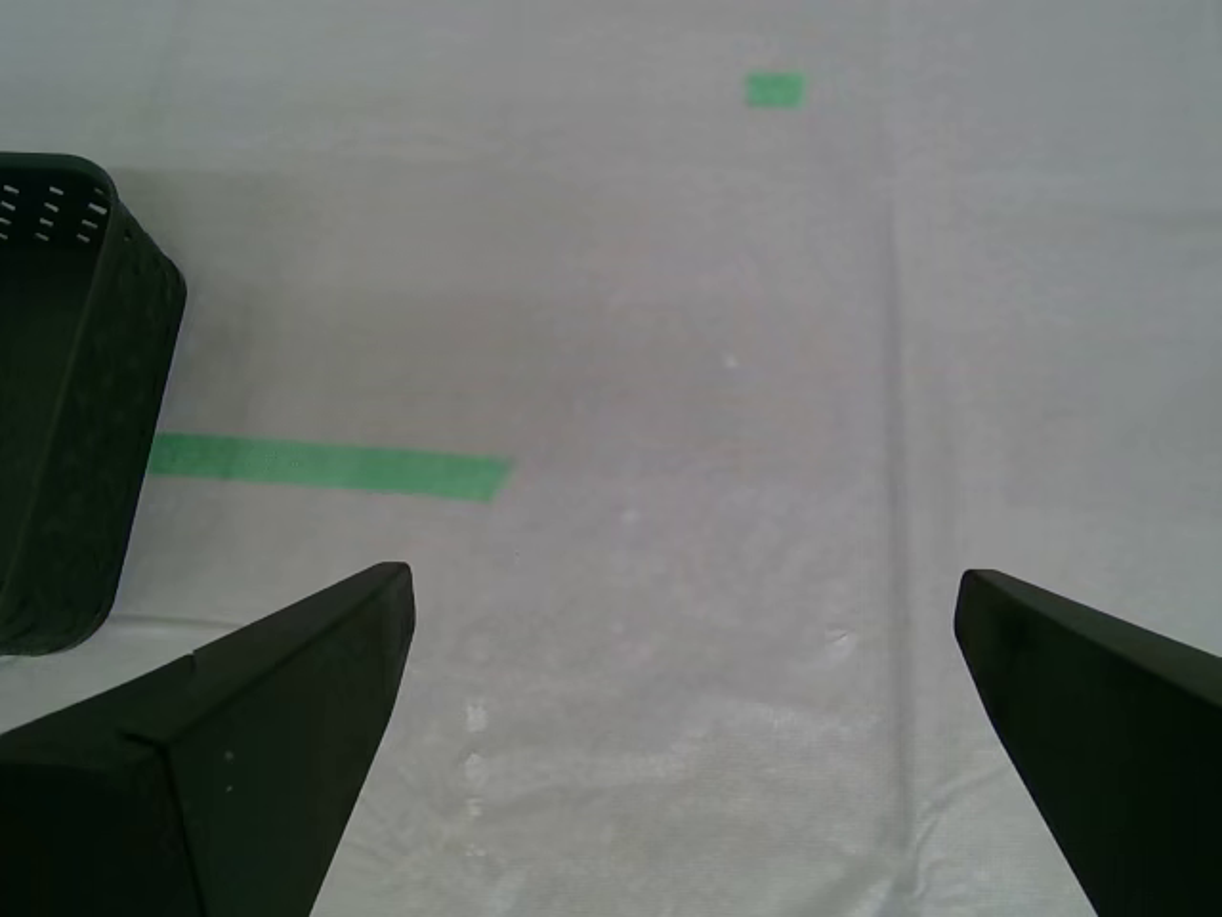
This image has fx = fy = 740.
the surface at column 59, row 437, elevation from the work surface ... 2 inches
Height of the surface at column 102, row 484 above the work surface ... 1 inch
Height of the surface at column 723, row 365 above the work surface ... 0 inches
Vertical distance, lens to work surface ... 12 inches
